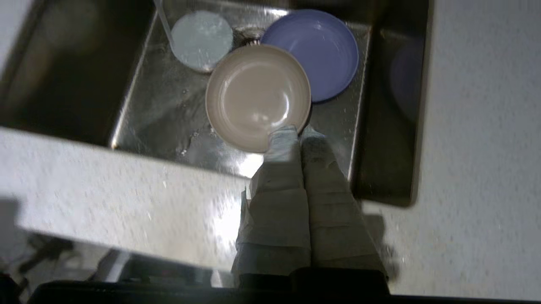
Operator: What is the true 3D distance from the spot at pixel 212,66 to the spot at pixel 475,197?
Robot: 46.0 centimeters
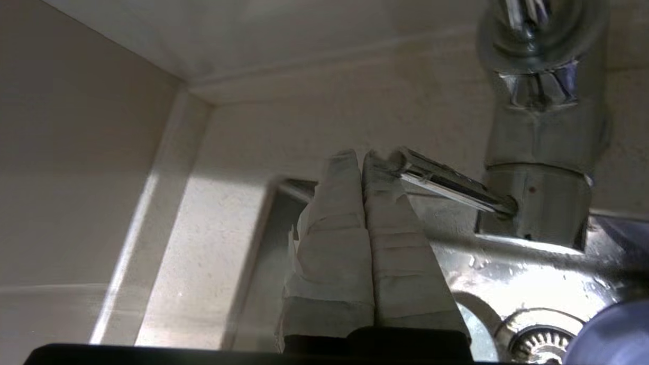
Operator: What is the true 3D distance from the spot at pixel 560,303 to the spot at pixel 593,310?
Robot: 2.7 centimeters
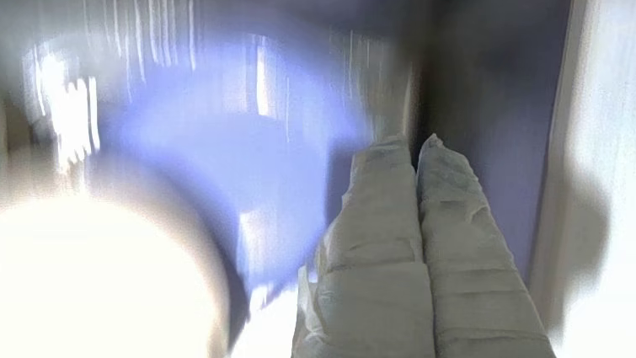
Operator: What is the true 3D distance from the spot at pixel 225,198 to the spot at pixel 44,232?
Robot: 12.0 centimeters
